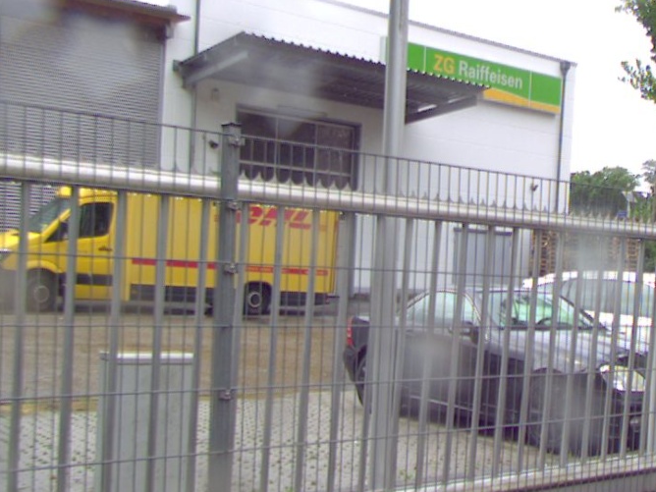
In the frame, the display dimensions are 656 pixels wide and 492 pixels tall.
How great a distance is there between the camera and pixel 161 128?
83.0ft

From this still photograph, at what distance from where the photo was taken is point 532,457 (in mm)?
6778

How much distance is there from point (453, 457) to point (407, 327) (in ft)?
11.3

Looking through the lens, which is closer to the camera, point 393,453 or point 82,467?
point 82,467

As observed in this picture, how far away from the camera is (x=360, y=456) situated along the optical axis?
7.04 meters

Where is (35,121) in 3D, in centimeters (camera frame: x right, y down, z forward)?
(-662, -272, 2375)

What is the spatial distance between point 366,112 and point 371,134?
2.03ft

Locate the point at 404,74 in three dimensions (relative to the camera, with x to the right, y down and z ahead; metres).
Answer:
(0.34, -0.72, 4.30)

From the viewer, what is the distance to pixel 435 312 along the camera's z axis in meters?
3.73

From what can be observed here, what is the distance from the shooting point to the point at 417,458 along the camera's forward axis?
703 cm

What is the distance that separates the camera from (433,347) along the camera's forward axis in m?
4.03

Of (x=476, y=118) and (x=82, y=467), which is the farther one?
(x=476, y=118)

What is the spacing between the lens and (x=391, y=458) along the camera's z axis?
273 inches

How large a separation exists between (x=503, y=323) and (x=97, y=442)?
4.43 metres

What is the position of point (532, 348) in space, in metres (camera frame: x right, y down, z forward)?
(0.85, 0.41, 3.94)

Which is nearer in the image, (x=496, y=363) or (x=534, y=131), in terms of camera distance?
(x=496, y=363)

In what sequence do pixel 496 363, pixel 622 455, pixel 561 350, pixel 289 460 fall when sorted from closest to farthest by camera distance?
pixel 496 363, pixel 561 350, pixel 622 455, pixel 289 460

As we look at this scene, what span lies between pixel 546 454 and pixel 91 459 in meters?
3.29

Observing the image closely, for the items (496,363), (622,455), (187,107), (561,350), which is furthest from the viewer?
(187,107)

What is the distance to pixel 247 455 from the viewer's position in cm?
711

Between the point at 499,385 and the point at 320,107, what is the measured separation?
24.2 meters

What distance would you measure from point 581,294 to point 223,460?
340cm

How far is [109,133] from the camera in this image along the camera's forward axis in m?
24.7
